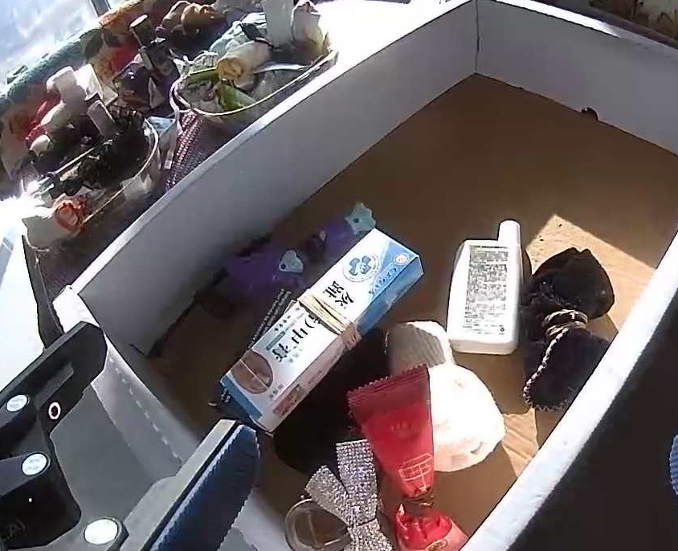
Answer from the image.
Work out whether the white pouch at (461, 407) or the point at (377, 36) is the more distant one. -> The point at (377, 36) is the farther one.
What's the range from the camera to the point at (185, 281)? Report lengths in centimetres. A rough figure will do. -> I'd estimate 41 cm.
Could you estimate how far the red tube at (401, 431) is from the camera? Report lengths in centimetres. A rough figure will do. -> Roughly 25 cm.
